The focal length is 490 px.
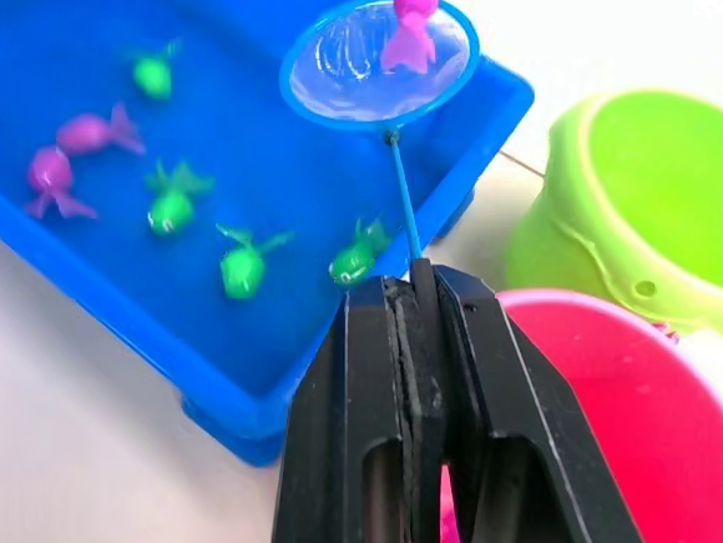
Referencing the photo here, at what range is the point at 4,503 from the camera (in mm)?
186

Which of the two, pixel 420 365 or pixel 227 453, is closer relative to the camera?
pixel 420 365

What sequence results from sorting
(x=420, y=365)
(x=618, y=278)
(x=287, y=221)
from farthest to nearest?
(x=287, y=221) > (x=618, y=278) > (x=420, y=365)

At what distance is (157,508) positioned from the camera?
19.0 centimetres

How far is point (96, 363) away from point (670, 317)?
0.229m

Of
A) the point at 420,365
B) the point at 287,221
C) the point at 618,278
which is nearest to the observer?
the point at 420,365

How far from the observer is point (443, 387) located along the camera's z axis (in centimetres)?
6.5

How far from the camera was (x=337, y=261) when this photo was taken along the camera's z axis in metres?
0.228

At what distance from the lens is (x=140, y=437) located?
0.200 meters

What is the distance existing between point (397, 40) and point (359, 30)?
0.054 feet

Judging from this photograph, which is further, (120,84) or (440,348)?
(120,84)

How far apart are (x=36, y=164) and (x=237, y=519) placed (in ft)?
0.587

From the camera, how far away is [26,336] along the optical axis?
0.210 metres

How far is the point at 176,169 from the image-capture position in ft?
0.811

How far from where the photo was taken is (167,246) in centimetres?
22.8

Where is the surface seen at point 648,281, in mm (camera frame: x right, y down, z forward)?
(102, 4, 169)

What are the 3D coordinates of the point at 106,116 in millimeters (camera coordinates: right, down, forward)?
(-132, -80, 255)

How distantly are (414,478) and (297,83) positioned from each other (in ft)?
0.547

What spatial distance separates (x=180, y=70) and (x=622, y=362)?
266mm

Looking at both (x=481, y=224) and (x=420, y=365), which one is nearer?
(x=420, y=365)

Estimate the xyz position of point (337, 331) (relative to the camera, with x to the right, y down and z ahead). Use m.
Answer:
(-0.004, 0.009, 0.072)

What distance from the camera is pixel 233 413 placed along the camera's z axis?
158mm

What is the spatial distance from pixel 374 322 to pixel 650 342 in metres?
0.119
